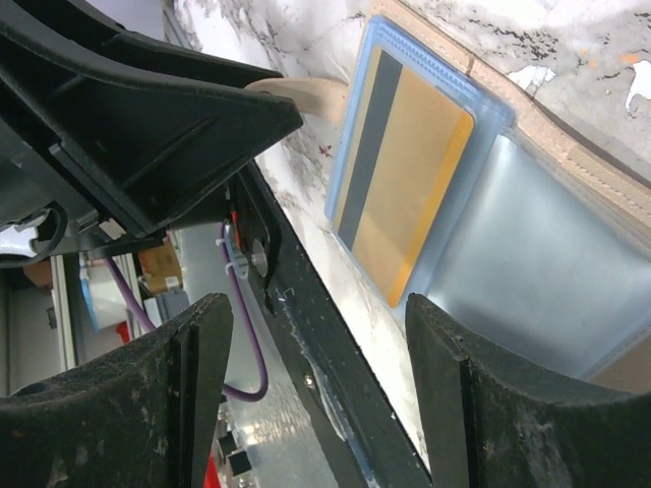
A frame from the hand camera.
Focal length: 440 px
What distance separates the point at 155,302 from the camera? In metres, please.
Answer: ~2.315 metres.
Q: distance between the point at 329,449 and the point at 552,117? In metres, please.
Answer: ~0.274 metres.
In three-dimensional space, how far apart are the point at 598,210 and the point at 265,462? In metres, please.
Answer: ~0.528 metres.
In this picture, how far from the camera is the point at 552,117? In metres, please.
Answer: ~0.110 metres.
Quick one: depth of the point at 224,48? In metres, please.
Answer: ~0.349 metres.
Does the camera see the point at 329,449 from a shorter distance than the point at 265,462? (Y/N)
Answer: Y.
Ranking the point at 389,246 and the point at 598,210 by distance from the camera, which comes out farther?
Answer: The point at 389,246.
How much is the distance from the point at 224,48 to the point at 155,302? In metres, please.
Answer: ~2.176 metres.
